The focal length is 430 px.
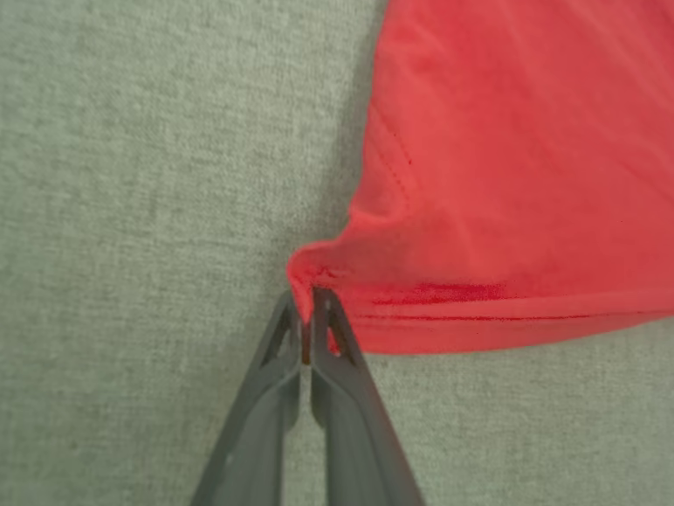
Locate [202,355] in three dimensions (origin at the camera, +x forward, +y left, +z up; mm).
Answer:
(91, 30, -22)

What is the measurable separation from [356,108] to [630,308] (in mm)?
119

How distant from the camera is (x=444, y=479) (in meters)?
0.114

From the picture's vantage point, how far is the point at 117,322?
0.085m

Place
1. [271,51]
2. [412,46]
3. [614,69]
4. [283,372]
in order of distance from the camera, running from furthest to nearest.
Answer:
[614,69] > [412,46] > [271,51] > [283,372]

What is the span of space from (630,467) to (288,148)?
0.153 m

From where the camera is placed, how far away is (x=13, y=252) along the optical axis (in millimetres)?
78

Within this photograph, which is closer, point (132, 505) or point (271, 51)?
point (132, 505)

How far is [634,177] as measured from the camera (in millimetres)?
169

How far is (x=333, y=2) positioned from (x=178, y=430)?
11.9cm

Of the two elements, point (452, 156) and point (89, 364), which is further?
point (452, 156)

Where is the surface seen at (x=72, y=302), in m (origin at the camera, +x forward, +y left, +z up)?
(0.082, 0.054, -0.010)

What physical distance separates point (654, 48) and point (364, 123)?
0.534 feet

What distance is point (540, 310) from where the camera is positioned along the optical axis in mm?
138

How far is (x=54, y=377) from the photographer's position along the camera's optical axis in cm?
7.9

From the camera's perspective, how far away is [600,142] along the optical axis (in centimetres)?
16.4

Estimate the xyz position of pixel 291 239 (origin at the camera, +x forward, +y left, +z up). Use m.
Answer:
(0.103, 0.011, 0.003)

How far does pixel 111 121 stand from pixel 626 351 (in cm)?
16.9

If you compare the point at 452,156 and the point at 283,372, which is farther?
the point at 452,156

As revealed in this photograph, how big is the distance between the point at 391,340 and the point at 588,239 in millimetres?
89

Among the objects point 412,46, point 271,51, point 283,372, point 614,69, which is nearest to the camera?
point 283,372

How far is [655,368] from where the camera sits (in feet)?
0.508

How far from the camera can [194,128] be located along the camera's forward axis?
0.318ft
